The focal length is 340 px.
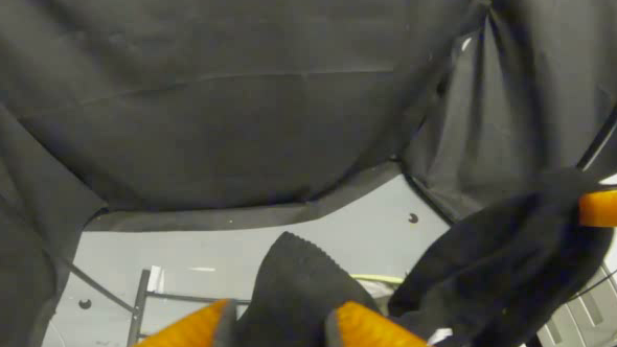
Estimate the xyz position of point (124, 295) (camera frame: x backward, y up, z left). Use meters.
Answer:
(-0.585, -0.305, 0.373)

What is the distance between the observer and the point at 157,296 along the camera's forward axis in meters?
0.59

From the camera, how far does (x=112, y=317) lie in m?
0.53

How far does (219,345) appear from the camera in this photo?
0.342ft

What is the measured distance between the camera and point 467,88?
2.119 ft

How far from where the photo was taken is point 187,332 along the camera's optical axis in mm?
111

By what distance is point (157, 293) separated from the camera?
1.960 feet

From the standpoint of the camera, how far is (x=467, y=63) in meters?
0.62

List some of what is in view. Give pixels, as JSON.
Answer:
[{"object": "black garment", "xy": [287, 320]}]

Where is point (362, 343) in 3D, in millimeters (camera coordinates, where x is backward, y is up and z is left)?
(-108, -71, -21)

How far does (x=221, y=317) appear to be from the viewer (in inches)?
5.01
